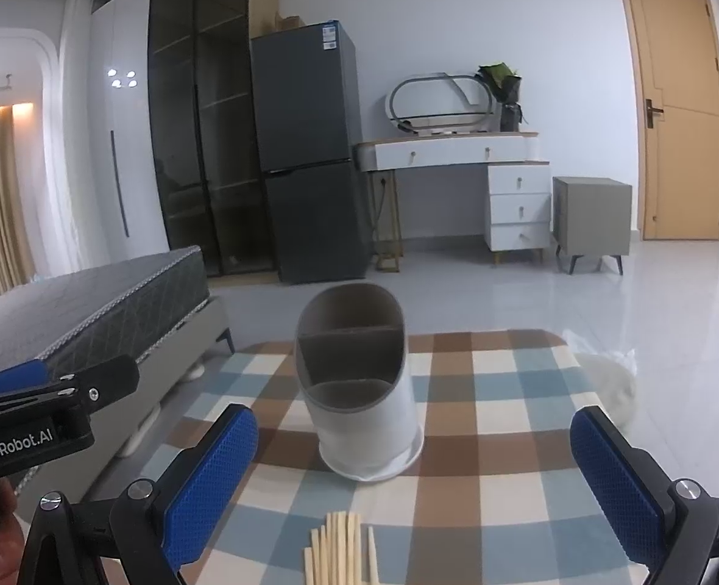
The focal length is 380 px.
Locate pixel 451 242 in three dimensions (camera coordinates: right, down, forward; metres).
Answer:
(0.607, -0.333, 2.425)

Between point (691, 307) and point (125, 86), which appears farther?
point (125, 86)

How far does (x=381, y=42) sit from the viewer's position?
6.609 feet

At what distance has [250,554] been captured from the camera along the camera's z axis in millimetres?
285

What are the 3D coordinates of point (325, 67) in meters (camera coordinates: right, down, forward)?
(-0.212, -1.133, 1.662)

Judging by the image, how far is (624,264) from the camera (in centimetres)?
175.8

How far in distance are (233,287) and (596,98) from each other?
2.642 m

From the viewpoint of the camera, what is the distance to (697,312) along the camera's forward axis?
3.676 feet

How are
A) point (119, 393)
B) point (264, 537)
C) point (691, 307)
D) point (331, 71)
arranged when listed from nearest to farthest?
1. point (119, 393)
2. point (264, 537)
3. point (691, 307)
4. point (331, 71)

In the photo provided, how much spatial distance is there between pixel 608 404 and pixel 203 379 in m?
1.264

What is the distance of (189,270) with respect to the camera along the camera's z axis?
47.60 inches

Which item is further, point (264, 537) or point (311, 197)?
point (311, 197)

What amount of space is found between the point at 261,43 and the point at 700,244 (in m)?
3.197

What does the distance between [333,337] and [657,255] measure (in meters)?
2.412

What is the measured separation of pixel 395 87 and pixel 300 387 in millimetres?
2180

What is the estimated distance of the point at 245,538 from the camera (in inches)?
11.92

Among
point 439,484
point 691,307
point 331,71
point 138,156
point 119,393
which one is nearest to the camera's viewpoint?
point 119,393

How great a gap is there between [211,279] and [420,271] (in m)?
1.322

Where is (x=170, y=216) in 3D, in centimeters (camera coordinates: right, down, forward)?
(-126.2, -49.5, 222.5)

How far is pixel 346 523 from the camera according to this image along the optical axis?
0.310 m

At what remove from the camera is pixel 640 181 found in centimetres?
198.9

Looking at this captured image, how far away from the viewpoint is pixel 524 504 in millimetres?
290
